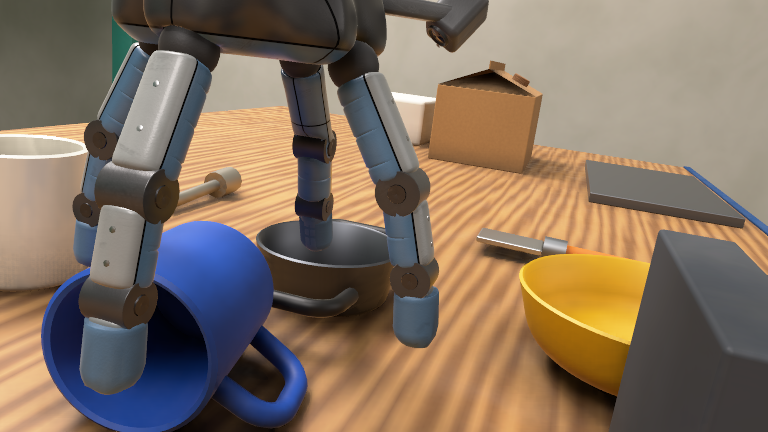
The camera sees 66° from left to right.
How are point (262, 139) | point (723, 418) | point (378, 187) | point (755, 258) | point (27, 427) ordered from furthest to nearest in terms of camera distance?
point (262, 139) > point (755, 258) > point (27, 427) > point (378, 187) > point (723, 418)

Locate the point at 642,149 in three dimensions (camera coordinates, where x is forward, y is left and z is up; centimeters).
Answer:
(224.3, -98.3, 25.3)

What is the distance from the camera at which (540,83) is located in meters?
2.30

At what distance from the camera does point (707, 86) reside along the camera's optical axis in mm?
2133

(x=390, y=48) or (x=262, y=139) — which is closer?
(x=262, y=139)

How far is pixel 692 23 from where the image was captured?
82.88 inches

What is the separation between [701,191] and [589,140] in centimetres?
138.4

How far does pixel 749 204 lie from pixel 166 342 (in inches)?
93.30

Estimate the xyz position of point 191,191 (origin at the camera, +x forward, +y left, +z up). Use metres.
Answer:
(0.580, 0.189, 0.024)

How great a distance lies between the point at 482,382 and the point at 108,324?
209 mm

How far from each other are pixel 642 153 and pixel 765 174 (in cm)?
42.2

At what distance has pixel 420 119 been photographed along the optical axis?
116.6cm

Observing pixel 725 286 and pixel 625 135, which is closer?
pixel 725 286

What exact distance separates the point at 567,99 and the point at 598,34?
0.844 ft

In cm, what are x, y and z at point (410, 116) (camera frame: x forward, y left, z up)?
(117.0, -5.3, 19.7)

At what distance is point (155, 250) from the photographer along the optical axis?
0.602 feet

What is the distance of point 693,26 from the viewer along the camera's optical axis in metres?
2.11

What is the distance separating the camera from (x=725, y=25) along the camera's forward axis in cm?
207.6

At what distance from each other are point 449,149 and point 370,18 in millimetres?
827

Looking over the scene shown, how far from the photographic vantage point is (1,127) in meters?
3.18

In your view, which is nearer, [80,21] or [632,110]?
[632,110]

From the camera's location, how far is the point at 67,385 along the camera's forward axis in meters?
0.25

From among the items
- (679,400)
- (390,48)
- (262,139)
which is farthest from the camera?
(390,48)
